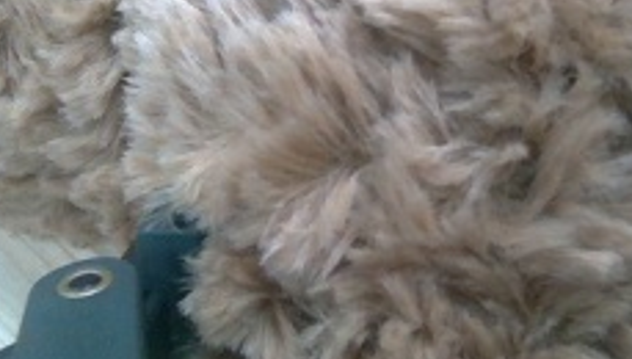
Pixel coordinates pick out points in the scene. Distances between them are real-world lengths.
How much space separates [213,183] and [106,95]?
0.04m

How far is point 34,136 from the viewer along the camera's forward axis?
0.12m

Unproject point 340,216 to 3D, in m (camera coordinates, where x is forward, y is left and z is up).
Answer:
(0.067, -0.003, -0.004)

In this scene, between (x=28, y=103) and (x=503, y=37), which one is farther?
(x=28, y=103)

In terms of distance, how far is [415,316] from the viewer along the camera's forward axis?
0.07 m

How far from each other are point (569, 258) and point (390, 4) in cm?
3.4

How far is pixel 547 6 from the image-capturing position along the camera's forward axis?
6.2 cm

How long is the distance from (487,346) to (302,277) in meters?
0.02

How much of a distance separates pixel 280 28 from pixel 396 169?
21 mm

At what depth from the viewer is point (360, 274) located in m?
0.07

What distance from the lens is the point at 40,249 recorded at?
17.4 centimetres

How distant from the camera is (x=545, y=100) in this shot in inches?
2.49

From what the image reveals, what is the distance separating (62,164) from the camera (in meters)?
0.11

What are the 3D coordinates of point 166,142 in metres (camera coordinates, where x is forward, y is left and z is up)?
(0.079, 0.019, 0.005)

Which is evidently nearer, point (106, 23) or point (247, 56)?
point (247, 56)

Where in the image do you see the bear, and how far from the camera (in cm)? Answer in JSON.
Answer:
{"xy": [476, 81], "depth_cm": 6.5}

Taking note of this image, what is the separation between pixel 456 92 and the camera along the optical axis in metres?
0.07
